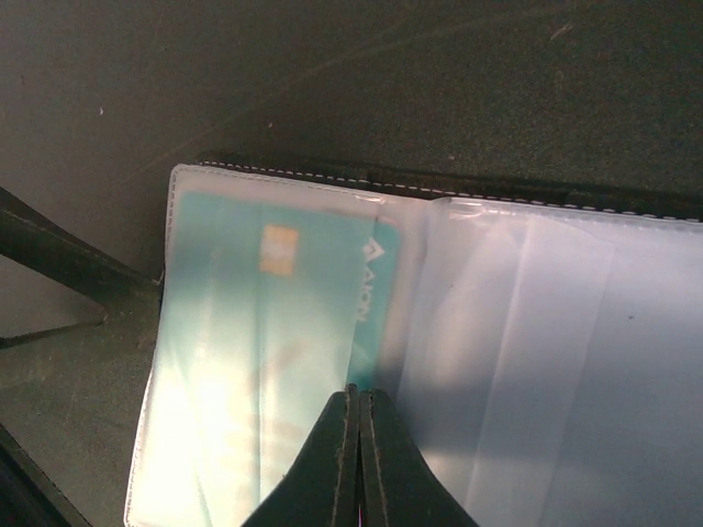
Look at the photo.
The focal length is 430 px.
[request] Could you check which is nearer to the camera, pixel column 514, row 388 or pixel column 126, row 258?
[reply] pixel column 514, row 388
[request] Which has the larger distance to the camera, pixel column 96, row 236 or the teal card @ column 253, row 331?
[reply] pixel column 96, row 236
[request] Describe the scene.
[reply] A clear plastic holder with stitched edges lies open on a dark, scuffed surface. Its left pocket holds a teal card with a gold chip, while the right side looks empty. Dark gripper fingertips reach in from the bottom edge.
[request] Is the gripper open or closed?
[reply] It looks closed
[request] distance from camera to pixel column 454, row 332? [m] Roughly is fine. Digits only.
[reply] 0.09
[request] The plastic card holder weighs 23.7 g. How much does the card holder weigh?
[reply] 23.7 g
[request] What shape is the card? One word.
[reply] Rectangular
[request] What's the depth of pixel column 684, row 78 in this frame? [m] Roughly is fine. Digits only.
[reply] 0.07
